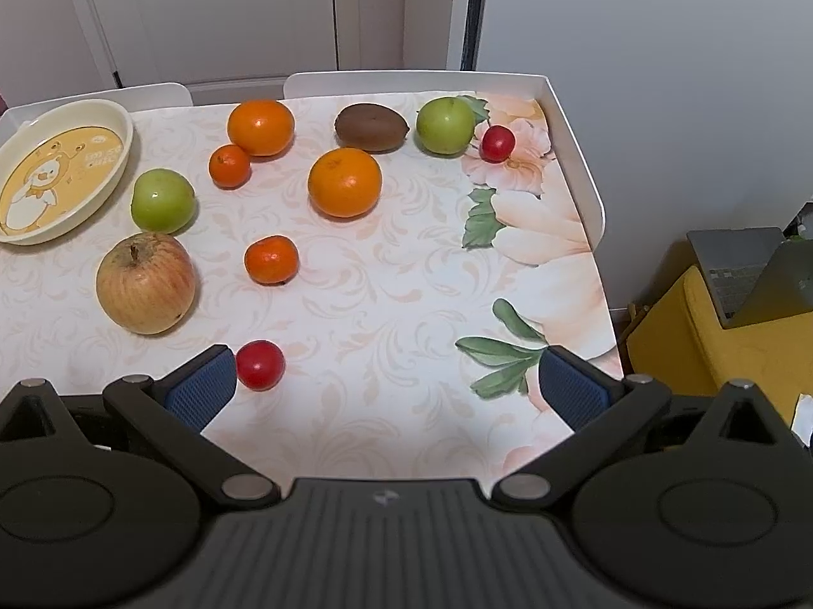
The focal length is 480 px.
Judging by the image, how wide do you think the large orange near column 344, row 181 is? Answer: 5.8 centimetres
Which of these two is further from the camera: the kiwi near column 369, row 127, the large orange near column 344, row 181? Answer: The kiwi
